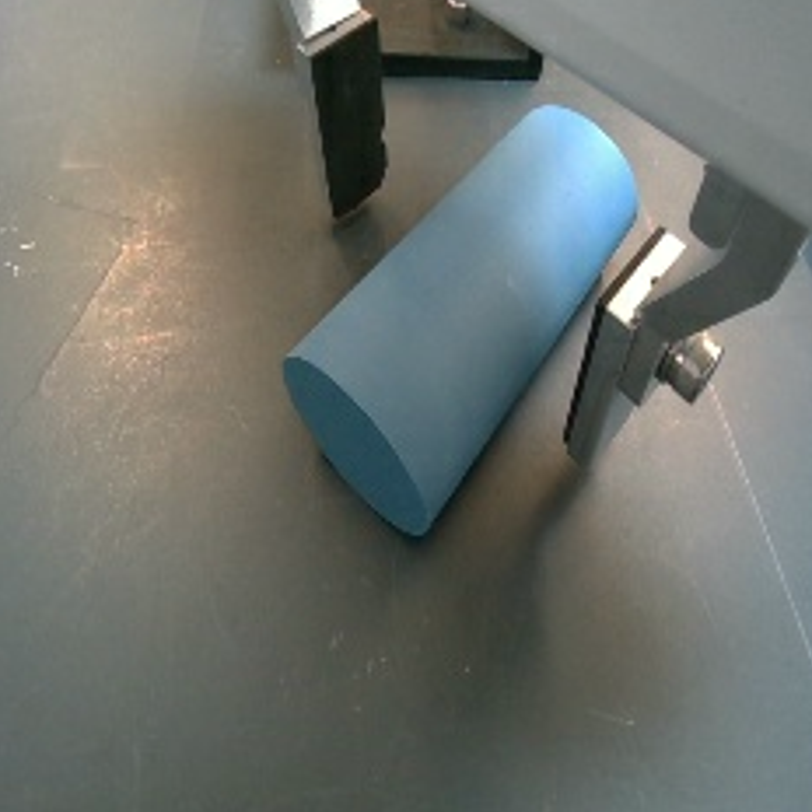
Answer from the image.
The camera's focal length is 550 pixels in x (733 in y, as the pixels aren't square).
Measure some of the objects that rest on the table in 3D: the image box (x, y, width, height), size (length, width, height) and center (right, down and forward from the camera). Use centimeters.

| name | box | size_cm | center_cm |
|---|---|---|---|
| blue cylinder | [284, 105, 353, 431] | [9.8, 3.9, 2.9] | [2.1, -2.1, 14.0] |

